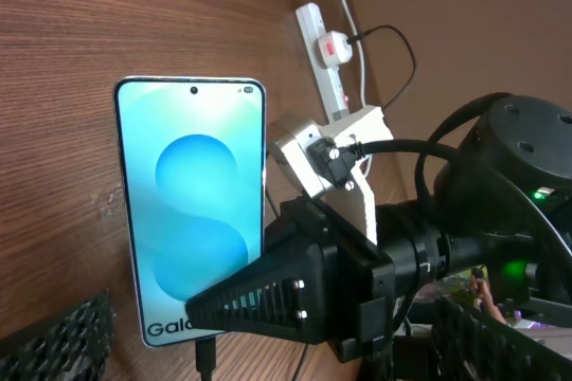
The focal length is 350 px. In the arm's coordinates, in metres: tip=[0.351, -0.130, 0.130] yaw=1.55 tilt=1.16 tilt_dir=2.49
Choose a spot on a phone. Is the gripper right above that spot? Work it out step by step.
Phone: at (190, 120)
Going straight down, the gripper lands at: (44, 315)
Offset right in the image: about -0.001 m
Offset up in the image: about 0.080 m
Image right, in the arm's axes = (cos(yaw), sin(yaw)) = (cos(1.55), sin(1.55)) = (0.021, 1.000)
Image up, in the arm's axes = (-sin(yaw), cos(yaw)) = (-1.000, 0.021)
Move = offset right * image right + offset up * image up = -0.001 * (0.021, 1.000) + 0.080 * (-1.000, 0.021) = (-0.080, 0.001) m
Goal = tip + move = (0.351, -0.130) + (-0.080, 0.001) = (0.271, -0.129) m
Length of the move = sqrt((-0.080)^2 + 0.001^2) = 0.080 m
Lined up (within 0.02 m)? 0.080 >= 0.02, so no
